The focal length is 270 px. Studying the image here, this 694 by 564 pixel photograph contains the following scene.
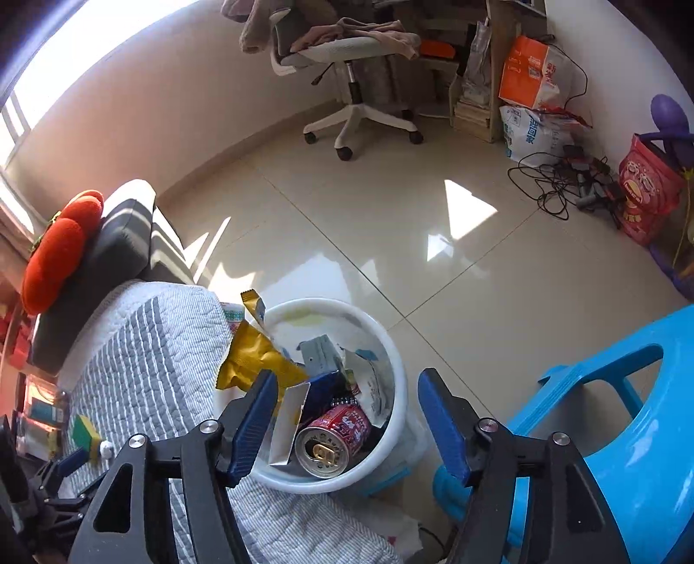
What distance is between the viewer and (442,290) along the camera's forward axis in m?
0.598

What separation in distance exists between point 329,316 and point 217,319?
0.690ft

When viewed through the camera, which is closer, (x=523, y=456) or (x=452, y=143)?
(x=523, y=456)

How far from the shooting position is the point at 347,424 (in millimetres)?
207

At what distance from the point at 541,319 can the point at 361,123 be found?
124.0 centimetres

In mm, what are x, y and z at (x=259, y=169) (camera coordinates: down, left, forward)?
(-648, 424, 1109)

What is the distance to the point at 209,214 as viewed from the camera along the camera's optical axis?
3.304 feet

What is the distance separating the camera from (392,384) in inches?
9.12

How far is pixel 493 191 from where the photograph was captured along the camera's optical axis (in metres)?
0.736

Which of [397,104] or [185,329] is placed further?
[397,104]

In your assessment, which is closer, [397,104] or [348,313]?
[348,313]

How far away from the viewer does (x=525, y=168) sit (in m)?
0.775

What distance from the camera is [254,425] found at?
0.086 metres

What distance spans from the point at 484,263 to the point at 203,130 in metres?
1.499

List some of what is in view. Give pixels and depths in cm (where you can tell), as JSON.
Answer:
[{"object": "can", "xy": [331, 438], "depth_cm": 19.3}, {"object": "white snack bag", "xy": [374, 383]}, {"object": "office chair", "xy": [348, 58]}, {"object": "bucket", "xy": [397, 355], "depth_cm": 22.1}, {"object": "blue plastic stool", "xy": [642, 463]}]

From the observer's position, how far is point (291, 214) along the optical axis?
33.79 inches

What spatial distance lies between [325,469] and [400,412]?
0.079m

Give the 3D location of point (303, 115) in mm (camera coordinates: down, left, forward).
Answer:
(-1128, 269, 1284)
